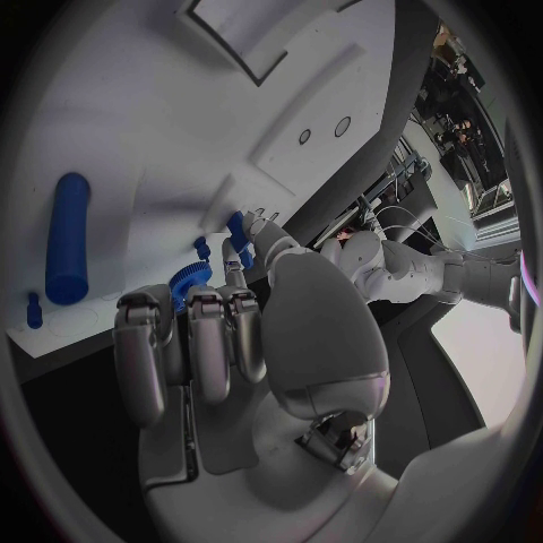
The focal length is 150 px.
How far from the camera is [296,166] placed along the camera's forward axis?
0.135 meters

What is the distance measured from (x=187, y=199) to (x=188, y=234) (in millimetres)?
38

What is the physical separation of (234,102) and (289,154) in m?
0.065

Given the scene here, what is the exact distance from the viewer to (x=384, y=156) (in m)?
0.288

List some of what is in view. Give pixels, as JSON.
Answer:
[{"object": "long cylinder", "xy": [68, 235]}]

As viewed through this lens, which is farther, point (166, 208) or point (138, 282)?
point (138, 282)

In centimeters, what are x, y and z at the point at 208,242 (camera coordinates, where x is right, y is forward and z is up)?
(-6.6, 16.2, 2.6)

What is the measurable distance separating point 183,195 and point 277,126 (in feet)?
0.250

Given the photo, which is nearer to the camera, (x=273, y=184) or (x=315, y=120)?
(x=315, y=120)

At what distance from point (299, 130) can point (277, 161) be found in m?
0.027

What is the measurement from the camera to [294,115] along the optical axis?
8.3cm

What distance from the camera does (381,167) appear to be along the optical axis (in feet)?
1.178

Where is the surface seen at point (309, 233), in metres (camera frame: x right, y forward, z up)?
(0.137, 0.480, 0.100)

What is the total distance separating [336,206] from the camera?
16.06 inches

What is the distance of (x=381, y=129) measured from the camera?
172mm

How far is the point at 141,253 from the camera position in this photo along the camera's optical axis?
9.9 centimetres

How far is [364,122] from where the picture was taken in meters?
0.126

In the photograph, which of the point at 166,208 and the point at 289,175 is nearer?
the point at 166,208
